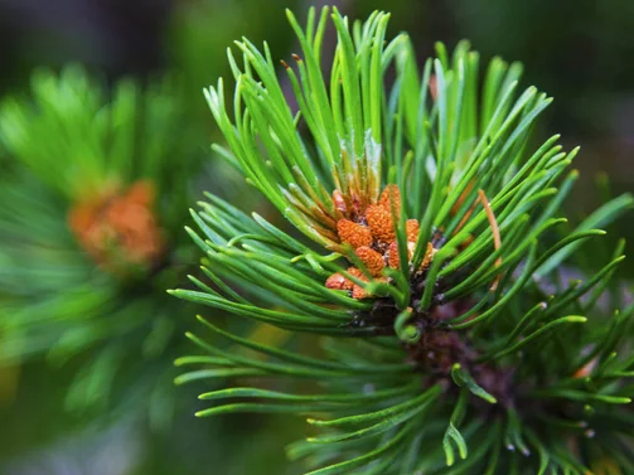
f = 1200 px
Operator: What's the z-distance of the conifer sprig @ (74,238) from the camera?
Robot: Looks like 31.8 centimetres.
